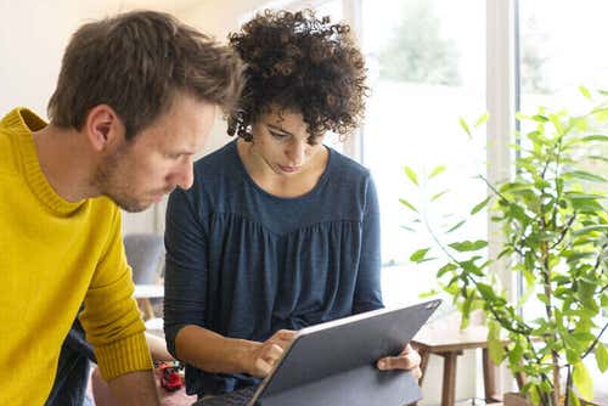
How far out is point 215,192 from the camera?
4.97 ft

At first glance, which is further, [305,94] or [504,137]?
[504,137]

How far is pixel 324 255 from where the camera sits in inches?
61.1

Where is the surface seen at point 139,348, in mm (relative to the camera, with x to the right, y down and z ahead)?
(-305, 269, 1339)

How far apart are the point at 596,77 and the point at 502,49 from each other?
0.44 meters

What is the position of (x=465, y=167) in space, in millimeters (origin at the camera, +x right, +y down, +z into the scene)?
(723, -161, 3255)

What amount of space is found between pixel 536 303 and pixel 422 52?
138 cm

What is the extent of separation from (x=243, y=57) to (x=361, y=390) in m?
0.73

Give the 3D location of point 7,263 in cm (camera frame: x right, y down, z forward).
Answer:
(-42, 9, 103)

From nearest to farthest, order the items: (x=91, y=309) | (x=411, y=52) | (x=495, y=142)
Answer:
1. (x=91, y=309)
2. (x=495, y=142)
3. (x=411, y=52)

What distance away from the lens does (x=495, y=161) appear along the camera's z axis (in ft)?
9.94

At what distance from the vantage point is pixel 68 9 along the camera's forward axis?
591 cm

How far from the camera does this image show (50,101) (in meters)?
1.13

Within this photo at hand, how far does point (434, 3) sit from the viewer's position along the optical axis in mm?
3551

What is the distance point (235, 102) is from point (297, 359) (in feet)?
1.38

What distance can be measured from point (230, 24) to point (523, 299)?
3.90m

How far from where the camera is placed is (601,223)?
5.90ft

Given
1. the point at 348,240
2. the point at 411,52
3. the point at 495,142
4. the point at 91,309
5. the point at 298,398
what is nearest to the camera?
the point at 298,398

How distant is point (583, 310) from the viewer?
5.83 ft

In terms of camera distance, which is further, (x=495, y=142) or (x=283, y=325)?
(x=495, y=142)

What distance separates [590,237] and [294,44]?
0.92 meters

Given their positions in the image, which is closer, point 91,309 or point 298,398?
point 298,398

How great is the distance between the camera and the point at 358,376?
4.09 feet
